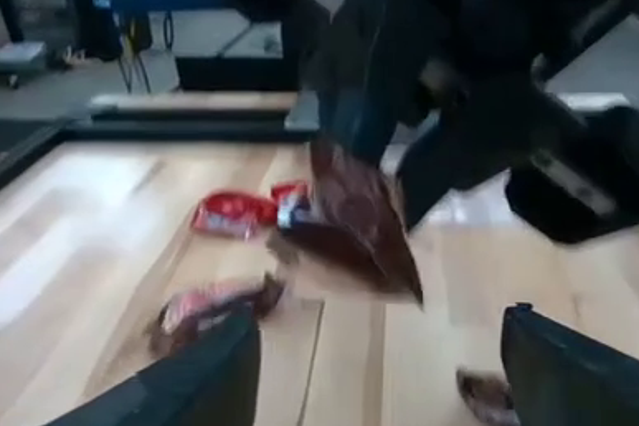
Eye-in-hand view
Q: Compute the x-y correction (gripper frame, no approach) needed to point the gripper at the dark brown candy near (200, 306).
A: Left 97 mm, down 104 mm.
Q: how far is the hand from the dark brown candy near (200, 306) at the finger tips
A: Approximately 254 mm.
